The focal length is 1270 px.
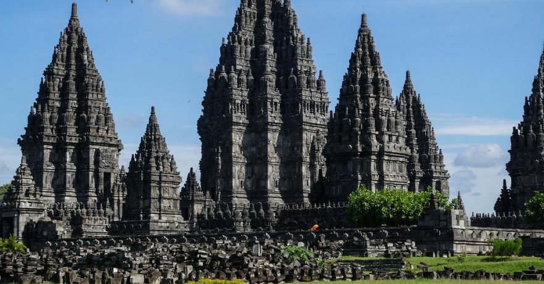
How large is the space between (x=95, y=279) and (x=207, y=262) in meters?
6.84

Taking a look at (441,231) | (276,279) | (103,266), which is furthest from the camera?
(441,231)

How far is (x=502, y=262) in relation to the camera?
213ft

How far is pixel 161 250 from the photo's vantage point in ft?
246

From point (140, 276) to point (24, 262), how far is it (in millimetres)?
11345

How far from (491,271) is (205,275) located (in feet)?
46.5

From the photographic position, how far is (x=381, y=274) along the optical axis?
59.2 metres

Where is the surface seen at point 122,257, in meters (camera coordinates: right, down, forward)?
(-7.85, 6.03, 66.85)

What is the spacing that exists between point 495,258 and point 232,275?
18072 mm

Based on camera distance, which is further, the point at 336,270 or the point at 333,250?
the point at 333,250

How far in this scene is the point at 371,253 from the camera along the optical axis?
2931 inches

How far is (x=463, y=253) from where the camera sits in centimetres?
7546

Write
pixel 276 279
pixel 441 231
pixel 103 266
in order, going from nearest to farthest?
1. pixel 276 279
2. pixel 103 266
3. pixel 441 231

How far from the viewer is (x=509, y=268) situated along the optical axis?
2467 inches

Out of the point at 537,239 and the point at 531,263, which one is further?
the point at 537,239

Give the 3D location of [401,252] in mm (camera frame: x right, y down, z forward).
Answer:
(7453, 6317, 73046)

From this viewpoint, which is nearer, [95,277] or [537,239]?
[95,277]

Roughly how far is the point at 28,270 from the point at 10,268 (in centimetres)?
100

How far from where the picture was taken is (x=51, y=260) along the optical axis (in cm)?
7201

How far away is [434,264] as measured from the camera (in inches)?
2647

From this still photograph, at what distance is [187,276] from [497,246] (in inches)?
771

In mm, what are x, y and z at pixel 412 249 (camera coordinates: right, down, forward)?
(8387, 6429, 76040)

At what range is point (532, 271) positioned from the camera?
56.5 m
